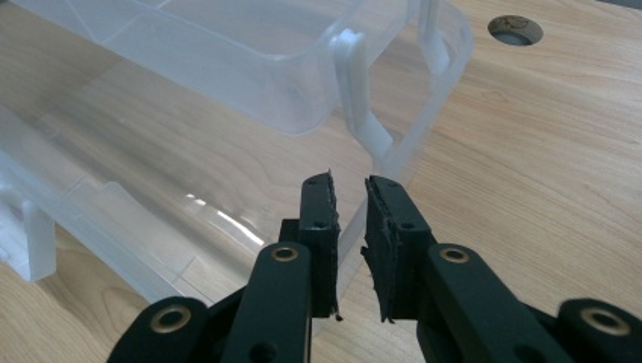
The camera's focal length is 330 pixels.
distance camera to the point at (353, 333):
18 cm
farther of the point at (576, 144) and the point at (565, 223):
the point at (576, 144)
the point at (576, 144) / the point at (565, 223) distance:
7 cm
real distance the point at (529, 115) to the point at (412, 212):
24 cm
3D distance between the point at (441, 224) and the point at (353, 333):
9 cm
